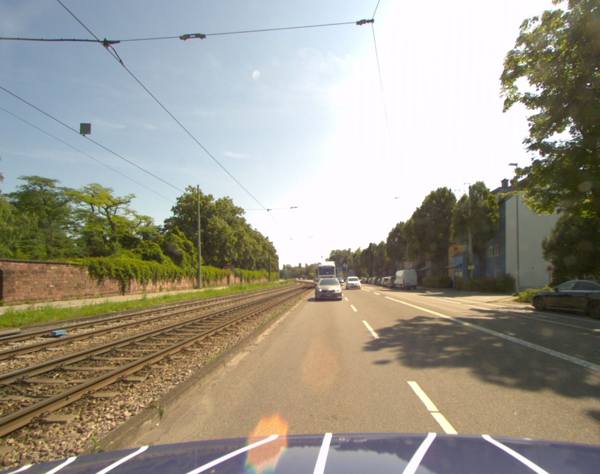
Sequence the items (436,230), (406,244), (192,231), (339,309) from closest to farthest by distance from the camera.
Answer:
(339,309)
(436,230)
(192,231)
(406,244)

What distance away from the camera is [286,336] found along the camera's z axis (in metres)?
8.45

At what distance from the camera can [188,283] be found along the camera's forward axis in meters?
33.2

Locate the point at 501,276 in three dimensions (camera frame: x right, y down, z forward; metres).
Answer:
(20.93, 4.08, 29.68)

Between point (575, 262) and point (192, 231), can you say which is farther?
point (192, 231)

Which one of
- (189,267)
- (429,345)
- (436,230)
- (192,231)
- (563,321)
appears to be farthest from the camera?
(192,231)

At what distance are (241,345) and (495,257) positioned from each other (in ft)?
108

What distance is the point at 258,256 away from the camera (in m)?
77.6

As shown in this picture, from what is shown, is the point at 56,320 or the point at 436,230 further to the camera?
the point at 436,230

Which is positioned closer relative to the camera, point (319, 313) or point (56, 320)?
point (56, 320)

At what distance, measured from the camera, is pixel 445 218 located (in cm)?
3869

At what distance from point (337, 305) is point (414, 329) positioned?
8.23 metres

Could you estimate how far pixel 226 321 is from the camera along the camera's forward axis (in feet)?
39.9

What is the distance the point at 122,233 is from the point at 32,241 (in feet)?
133

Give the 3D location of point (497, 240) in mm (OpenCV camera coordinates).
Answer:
(21127, 300, 31084)

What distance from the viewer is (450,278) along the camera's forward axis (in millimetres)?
36789

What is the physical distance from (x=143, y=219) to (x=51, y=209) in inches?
1124

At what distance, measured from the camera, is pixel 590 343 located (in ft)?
21.1

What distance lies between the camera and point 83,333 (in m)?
9.87

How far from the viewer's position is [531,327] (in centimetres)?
853

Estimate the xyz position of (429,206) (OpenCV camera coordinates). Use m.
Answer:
(17.16, -3.87, 39.79)

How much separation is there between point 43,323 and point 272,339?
7341 millimetres

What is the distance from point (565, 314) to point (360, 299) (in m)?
11.0
